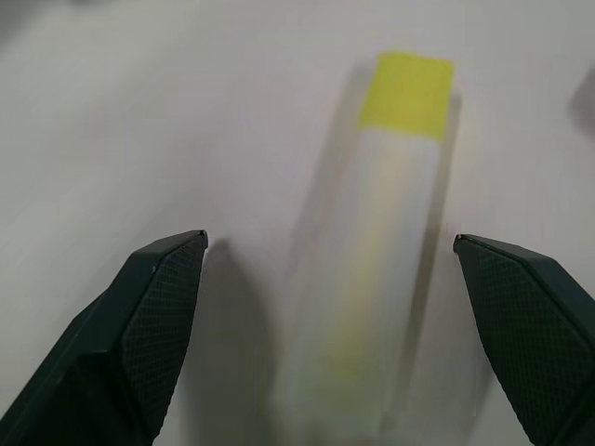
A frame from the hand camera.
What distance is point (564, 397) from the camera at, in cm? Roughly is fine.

6 centimeters.

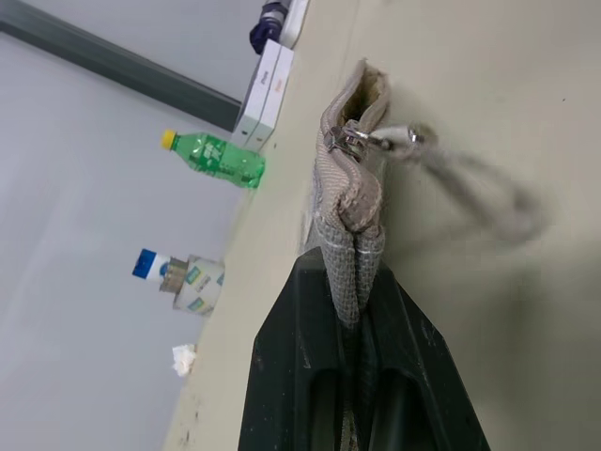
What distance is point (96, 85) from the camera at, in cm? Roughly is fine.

89 centimeters.

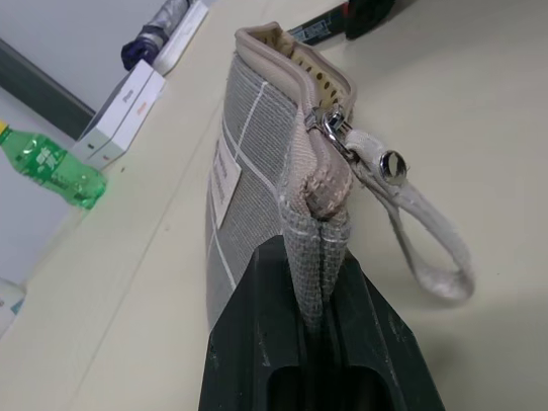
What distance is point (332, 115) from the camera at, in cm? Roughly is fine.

9 centimeters.

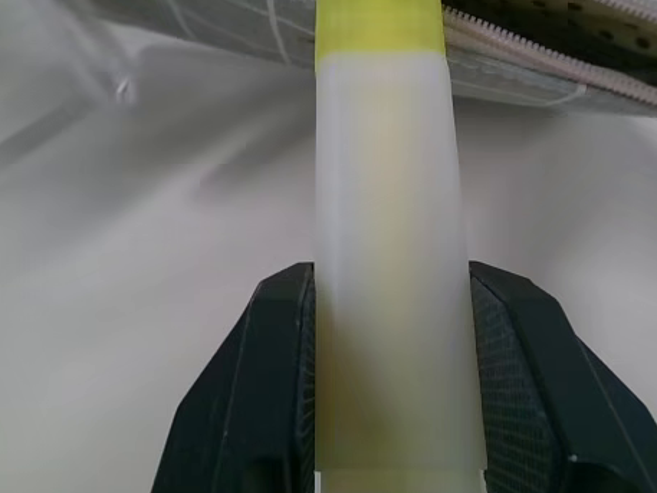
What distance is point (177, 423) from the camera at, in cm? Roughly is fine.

6 centimeters.

